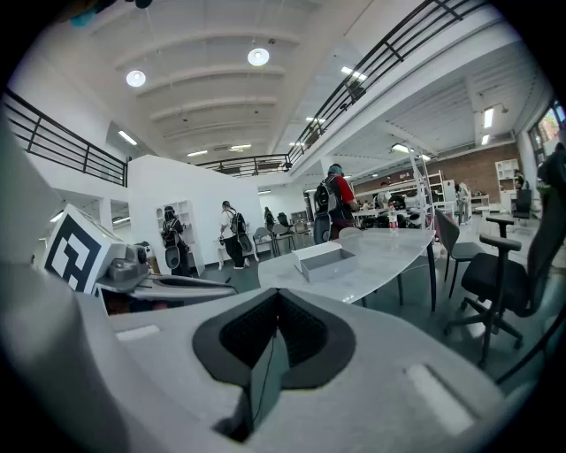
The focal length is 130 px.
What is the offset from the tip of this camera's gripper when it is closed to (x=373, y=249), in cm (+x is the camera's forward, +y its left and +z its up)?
(55.7, -53.5, -9.7)

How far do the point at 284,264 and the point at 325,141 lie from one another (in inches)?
129.94

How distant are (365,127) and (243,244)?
140.39 inches

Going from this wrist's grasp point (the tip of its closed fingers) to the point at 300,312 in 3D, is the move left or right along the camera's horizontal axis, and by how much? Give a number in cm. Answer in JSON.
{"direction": "right", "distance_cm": 1.9}

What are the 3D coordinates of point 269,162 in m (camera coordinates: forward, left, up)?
(5.162, 0.467, 2.502)

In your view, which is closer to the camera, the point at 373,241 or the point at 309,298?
the point at 309,298

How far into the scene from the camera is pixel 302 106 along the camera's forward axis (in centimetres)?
358.3

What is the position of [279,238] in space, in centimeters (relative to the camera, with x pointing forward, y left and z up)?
(361.0, 2.3, -40.5)

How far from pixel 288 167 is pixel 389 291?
5.147m

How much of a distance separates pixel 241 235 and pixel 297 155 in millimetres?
3880

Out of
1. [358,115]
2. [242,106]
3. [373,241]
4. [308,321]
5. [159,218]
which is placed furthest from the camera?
[242,106]

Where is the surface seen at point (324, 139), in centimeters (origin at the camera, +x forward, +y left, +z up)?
(291.2, -107.7, 209.3)

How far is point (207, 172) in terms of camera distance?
10.482 feet

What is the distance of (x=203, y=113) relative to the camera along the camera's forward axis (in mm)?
3864

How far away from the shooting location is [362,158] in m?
4.120

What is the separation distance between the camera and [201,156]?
5536 millimetres

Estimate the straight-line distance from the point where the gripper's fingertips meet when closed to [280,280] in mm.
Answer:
529

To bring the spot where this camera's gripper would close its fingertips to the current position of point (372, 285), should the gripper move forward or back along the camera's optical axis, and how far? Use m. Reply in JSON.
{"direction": "forward", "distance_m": 0.273}

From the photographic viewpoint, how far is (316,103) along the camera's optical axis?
3.337 m

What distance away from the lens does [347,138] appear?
7.716 feet

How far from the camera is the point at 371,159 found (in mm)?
4115

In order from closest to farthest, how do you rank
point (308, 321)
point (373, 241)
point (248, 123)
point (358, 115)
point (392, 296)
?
point (308, 321)
point (373, 241)
point (392, 296)
point (358, 115)
point (248, 123)

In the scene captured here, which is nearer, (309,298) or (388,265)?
(309,298)

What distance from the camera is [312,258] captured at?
63.3 cm

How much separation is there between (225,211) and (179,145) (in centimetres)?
513.4

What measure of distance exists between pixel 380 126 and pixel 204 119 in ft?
19.642

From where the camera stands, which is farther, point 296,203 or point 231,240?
point 296,203
